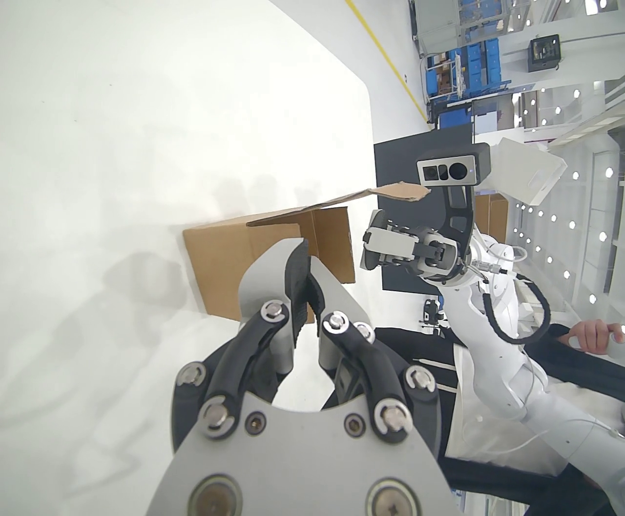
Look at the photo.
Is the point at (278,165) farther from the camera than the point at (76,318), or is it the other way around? the point at (278,165)
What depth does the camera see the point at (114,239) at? 15.8 centimetres
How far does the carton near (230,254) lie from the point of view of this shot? 17.1 centimetres
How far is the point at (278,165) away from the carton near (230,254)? 17.1 centimetres
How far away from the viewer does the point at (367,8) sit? 233.3 centimetres
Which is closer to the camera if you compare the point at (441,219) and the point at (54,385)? the point at (54,385)
